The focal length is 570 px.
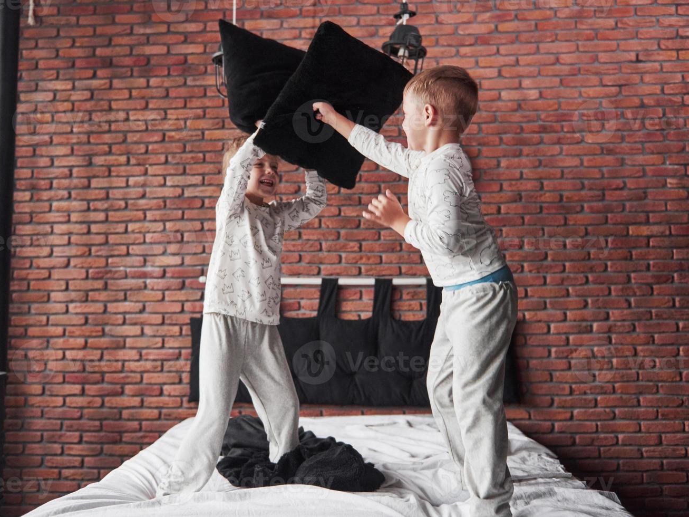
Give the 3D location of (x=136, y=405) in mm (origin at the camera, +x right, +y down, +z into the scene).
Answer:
(-1158, 820, 3163)

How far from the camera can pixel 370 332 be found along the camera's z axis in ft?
10.00

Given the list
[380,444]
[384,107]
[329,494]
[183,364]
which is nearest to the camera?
[329,494]

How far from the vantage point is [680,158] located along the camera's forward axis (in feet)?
10.2

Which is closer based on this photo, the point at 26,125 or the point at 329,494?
the point at 329,494

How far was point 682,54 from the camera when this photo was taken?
313 centimetres

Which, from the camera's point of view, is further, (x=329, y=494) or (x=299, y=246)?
(x=299, y=246)

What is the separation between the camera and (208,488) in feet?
6.13

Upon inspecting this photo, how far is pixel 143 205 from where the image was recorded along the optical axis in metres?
3.24

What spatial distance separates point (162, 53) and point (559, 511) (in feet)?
10.00

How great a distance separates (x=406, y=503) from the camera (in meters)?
1.57

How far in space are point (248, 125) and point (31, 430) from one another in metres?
2.36

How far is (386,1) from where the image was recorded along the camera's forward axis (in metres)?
3.22

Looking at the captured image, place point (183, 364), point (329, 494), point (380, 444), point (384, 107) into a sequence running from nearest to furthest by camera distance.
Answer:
1. point (329, 494)
2. point (384, 107)
3. point (380, 444)
4. point (183, 364)

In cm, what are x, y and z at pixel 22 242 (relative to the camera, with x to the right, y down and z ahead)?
(-185, -9, 327)

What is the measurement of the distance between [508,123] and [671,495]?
216 centimetres

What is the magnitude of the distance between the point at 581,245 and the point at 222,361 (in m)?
2.13

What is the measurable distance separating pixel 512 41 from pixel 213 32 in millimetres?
1709

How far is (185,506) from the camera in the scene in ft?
5.03

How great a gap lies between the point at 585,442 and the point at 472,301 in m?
1.98

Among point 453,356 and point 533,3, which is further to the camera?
point 533,3

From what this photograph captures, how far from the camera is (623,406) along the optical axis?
3.00m

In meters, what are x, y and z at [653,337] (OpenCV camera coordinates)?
(1.66, 0.42, 3.01)
